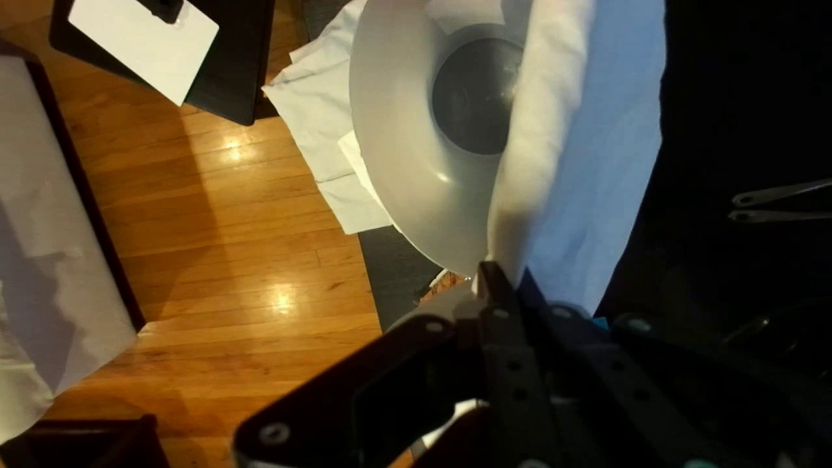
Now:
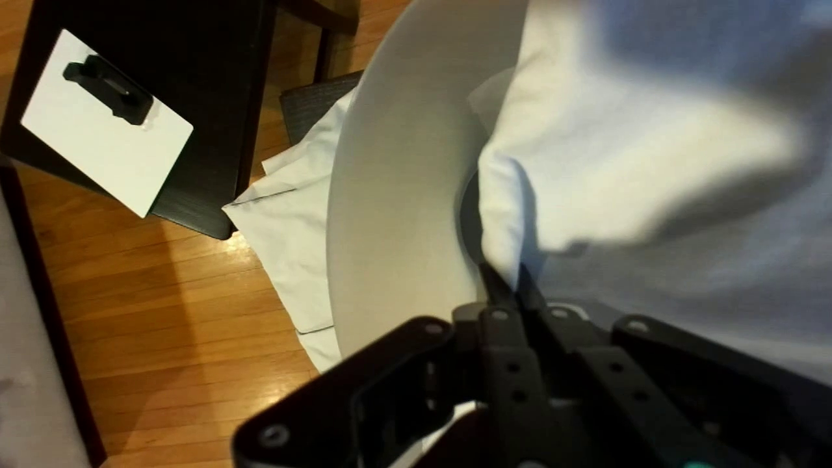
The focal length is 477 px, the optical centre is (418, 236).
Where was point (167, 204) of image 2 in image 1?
[199, 94]
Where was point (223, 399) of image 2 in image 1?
[243, 274]
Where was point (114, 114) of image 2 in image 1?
[151, 13]
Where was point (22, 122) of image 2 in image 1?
[69, 19]
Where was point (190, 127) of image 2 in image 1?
[216, 27]
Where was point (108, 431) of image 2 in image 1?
[146, 301]
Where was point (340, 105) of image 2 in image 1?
[348, 10]
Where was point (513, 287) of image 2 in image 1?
on the gripper
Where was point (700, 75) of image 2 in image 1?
out of view
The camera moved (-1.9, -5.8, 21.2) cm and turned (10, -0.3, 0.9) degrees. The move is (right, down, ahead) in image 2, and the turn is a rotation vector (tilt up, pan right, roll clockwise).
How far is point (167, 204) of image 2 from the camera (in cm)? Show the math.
Match in image 1: (199, 94)
Lens distortion: small
Corrected for the turn = (199, 94) rotated by (-10, 0.3, -0.9) degrees = (208, 184)
Parallax in x = 208 − 167 = 41 px
Pixels from centre = 208 − 418 = -210 px
Depth = (focal length × move right − pixels from centre × move ahead) ÷ parallax = (477 × (-1.9) − (-210) × 21.2) ÷ 41 = (-906.3 − (-4452)) ÷ 41 = 3545.7 ÷ 41 = 86.5 cm
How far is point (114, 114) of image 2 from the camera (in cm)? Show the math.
Match in image 1: (151, 13)
Lens distortion: small
Corrected for the turn = (151, 13) rotated by (-10, 0.3, -0.9) degrees = (168, 112)
Parallax in x = 168 − 114 = 54 px
Pixels from centre = 168 − 418 = -250 px
Depth = (focal length × move right − pixels from centre × move ahead) ÷ parallax = (477 × (-1.9) − (-250) × 21.2) ÷ 54 = (-906.3 − (-5300)) ÷ 54 = 4393.7 ÷ 54 = 81.4 cm
